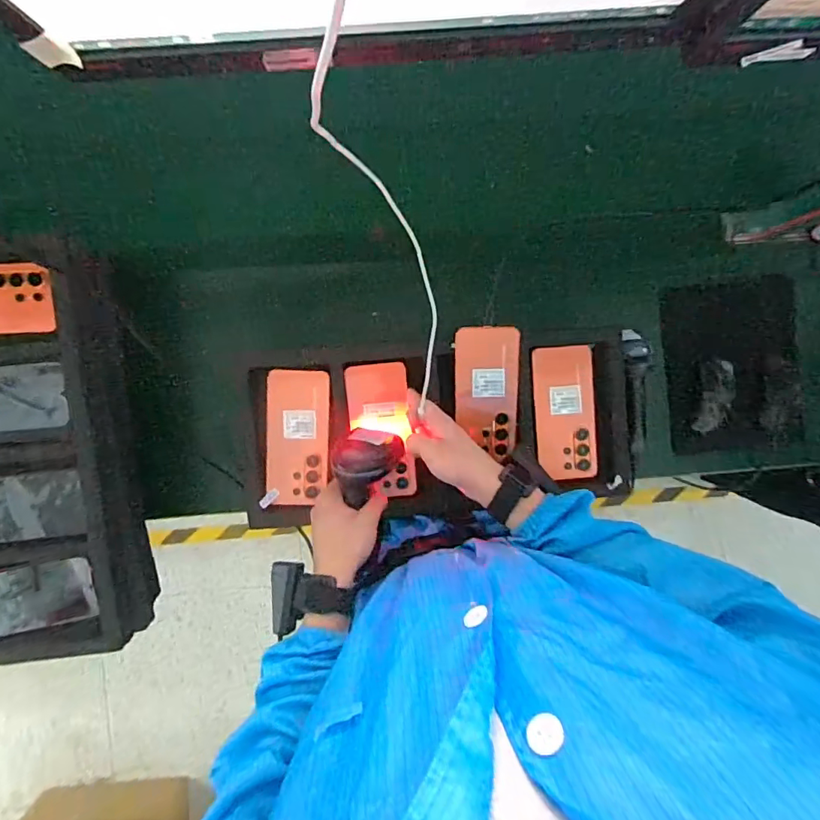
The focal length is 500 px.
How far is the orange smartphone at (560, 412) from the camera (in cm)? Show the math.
Opposite edges: (561, 346), (569, 481)
True size parallel to the image plane ≈ 17.3 cm
Size in the image = √((569 - 561)² + (481 - 346)²) = 135 px
Depth = focal length × true size / size in the image = 500 × 17.3 / 135 = 64.1 cm
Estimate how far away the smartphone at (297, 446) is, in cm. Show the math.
Opposite edges: (298, 369), (297, 506)
True size parallel to the image plane ≈ 17.3 cm
Size in the image = √((298 - 297)² + (506 - 369)²) = 137 px
Depth = focal length × true size / size in the image = 500 × 17.3 / 137 = 63.1 cm
